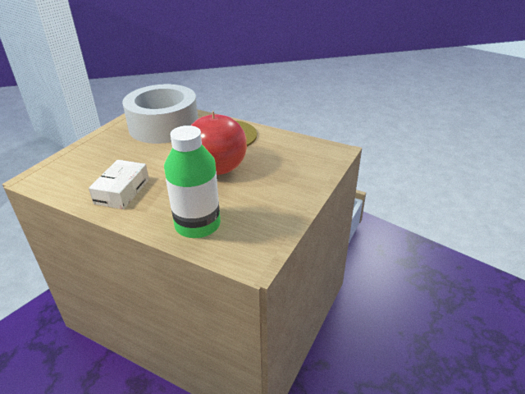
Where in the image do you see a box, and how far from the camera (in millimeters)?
[119,184], 529 millimeters

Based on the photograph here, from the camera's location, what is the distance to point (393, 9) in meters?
4.265

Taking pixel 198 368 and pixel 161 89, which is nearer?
pixel 198 368

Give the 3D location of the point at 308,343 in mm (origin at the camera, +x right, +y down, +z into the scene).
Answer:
(71, 227, 678)

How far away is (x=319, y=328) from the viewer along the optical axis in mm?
730

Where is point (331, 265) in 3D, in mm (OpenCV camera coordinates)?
(108, 106, 677)

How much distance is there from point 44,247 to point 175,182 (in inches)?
11.31

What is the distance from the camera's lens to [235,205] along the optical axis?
0.534m

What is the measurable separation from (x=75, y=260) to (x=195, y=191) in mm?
246

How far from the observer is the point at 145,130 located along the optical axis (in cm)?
64.7

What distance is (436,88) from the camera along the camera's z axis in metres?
3.784

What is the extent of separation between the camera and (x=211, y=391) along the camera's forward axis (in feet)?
2.003

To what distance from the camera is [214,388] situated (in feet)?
1.967

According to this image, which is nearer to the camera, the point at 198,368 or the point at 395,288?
the point at 198,368

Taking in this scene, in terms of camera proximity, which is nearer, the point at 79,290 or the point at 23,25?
the point at 79,290

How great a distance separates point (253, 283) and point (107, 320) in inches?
12.67

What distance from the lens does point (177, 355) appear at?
0.598 m

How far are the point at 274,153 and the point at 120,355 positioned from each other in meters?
0.403
